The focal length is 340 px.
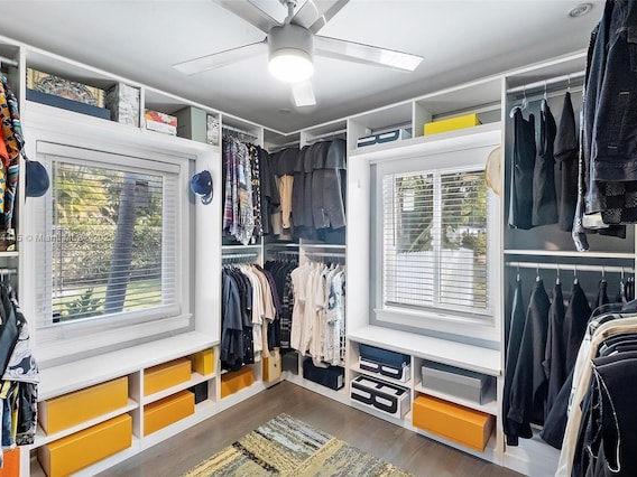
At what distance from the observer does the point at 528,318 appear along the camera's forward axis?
1.93m

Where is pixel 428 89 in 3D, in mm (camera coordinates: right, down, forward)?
(845, -1141, 2578)

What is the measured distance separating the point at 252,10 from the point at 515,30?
143cm

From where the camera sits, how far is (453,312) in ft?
8.77

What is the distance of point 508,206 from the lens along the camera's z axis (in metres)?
2.06

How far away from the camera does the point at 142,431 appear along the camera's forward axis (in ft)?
7.68

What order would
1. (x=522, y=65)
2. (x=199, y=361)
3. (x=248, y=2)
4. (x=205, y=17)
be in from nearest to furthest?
(x=248, y=2), (x=205, y=17), (x=522, y=65), (x=199, y=361)

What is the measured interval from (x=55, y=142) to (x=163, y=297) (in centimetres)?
135

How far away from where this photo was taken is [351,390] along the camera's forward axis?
279 cm

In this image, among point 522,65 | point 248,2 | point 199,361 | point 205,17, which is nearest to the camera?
point 248,2

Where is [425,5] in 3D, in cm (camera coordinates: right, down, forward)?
(52, -113, 163)

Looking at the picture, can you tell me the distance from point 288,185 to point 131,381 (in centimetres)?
196

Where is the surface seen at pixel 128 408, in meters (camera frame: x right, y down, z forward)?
(-1.25, 1.12, 2.29)

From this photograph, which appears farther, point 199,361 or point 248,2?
point 199,361

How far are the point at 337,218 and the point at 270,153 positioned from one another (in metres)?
1.14

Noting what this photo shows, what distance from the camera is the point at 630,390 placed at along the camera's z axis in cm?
74

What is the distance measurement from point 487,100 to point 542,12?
31.1 inches

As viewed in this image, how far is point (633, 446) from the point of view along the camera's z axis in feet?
2.37

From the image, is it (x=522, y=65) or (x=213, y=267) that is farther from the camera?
(x=213, y=267)

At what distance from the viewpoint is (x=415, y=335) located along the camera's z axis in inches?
110

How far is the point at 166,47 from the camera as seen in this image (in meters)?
2.04

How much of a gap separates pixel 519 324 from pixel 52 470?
2.81m

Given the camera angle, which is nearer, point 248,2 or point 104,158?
point 248,2
